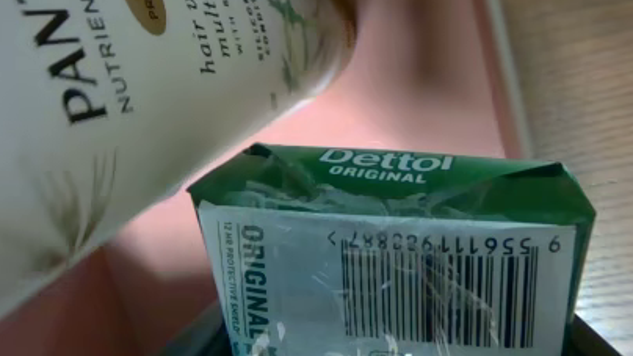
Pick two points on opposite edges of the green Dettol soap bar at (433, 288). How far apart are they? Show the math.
Real span ~ 4.9 cm
Edges: (218, 288), (575, 288)
Span in pixels = 575 - 218 = 357 px
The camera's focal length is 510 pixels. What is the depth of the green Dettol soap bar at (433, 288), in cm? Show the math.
Depth = focal length * real span / span in pixels = 510 * 4.9 / 357 = 7.0 cm
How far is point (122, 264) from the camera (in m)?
0.24
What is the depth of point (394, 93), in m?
0.20
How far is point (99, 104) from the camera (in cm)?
6.3
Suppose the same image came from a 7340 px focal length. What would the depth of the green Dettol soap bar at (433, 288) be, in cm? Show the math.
Depth = focal length * real span / span in pixels = 7340 * 4.9 / 357 = 100.7 cm
